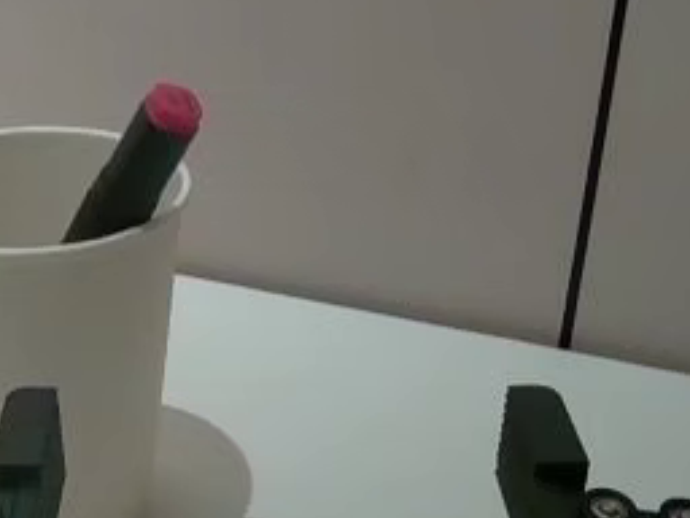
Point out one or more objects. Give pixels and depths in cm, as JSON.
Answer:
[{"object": "pen holder", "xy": [22, 335], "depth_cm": 26.1}]

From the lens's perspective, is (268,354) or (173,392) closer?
(173,392)

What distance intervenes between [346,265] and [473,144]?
7.9 centimetres

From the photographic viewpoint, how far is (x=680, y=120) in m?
0.401

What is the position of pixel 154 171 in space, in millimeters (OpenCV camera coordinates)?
(-46, -21, 255)

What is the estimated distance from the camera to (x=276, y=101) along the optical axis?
43.7 centimetres

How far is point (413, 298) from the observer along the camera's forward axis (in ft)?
1.513

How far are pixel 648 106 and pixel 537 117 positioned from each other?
0.130ft

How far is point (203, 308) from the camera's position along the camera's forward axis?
456mm

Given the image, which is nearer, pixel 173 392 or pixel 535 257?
pixel 173 392

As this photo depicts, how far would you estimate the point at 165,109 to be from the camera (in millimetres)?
245

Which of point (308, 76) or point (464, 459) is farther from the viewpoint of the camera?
point (308, 76)

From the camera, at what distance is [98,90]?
45.7cm

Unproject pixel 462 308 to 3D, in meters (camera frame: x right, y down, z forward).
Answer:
(0.048, 0.020, 0.457)

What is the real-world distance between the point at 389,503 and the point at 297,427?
1.94 inches

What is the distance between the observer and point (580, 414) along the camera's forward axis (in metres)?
0.408

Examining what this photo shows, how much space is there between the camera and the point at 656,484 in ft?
1.225

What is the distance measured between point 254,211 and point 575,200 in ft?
0.439
